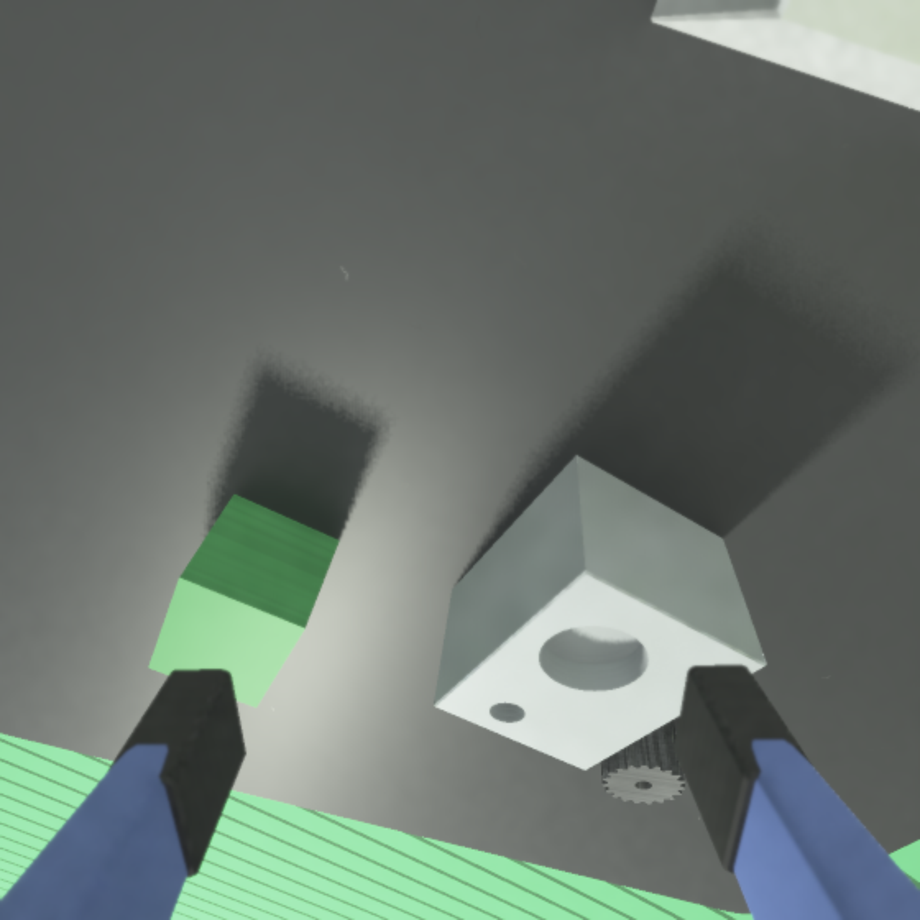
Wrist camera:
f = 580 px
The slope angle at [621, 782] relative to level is 0°.
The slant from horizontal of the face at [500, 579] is 90°.
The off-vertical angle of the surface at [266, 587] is 0°.
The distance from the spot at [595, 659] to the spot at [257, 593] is 9cm.
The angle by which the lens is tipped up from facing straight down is 37°.
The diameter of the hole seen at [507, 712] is 1cm.
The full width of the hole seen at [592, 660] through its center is 3cm.
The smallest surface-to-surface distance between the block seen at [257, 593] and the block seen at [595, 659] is 4cm.
